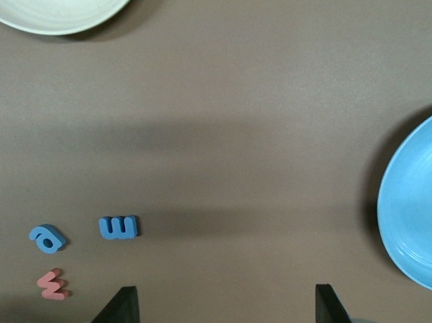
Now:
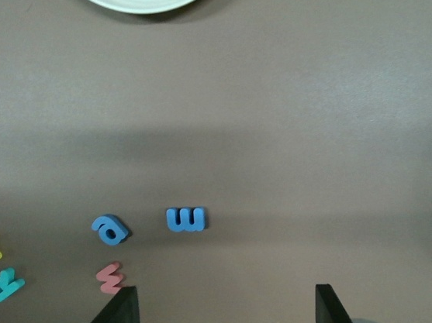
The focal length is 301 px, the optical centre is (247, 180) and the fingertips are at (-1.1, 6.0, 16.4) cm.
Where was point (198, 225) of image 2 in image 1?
[130, 232]
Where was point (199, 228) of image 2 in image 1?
[131, 235]
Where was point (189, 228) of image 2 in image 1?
[121, 236]
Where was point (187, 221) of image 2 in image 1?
[119, 230]
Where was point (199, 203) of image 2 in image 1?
[129, 212]
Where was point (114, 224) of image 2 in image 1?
[50, 233]
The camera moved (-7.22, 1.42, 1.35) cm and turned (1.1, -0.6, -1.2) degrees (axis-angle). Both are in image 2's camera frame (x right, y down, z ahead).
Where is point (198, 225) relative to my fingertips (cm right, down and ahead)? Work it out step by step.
In image 1: (130, 232)
Lens distortion: small
With the camera's turn undone = (130, 232) rotated by (-1.1, 0.6, 1.2) degrees = (132, 235)
Shift in x = 132 - 198 = -66 px
Pixels from centre = 132 - 247 = -115 px
Depth = (focal length × move right - pixels from centre × move ahead) / shift = (301 × (-7.22) - (-115) × 1.35) / (-66) = (-2173.22 - (-155.25)) / (-66) = -2017.97 / (-66) = 30.6 cm
Right of the camera = (x - centre x) × depth / focal length = (198 - 247) × 30.6 / 301 = -5.0 cm
Down from the camera = (y - centre y) × depth / focal length = (225 - 180) × 30.6 / 301 = 4.6 cm
Offset = (right, down, depth) - fingertips = (-5.0, 4.6, 30.6) - (-1.1, 6.0, 16.4) = (-3.9, -1.4, 14.2) cm
If I closed now, would that point be between the fingertips? no
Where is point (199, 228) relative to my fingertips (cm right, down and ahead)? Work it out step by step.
In image 1: (131, 235)
Lens distortion: small
With the camera's turn undone = (131, 235) rotated by (-1.1, 0.6, 1.2) degrees = (133, 238)
Shift in x = 133 - 199 = -66 px
Pixels from centre = 133 - 247 = -114 px
Depth = (focal length × move right - pixels from centre × move ahead) / shift = (301 × (-7.22) - (-114) × 1.35) / (-66) = (-2173.22 - (-153.9)) / (-66) = -2019.32 / (-66) = 30.6 cm
Right of the camera = (x - centre x) × depth / focal length = (199 - 247) × 30.6 / 301 = -4.9 cm
Down from the camera = (y - centre y) × depth / focal length = (228 - 180) × 30.6 / 301 = 4.9 cm
Offset = (right, down, depth) - fingertips = (-4.9, 4.9, 30.6) - (-1.1, 6.0, 16.4) = (-3.8, -1.1, 14.2) cm
If I closed now, would that point be between the fingertips? no
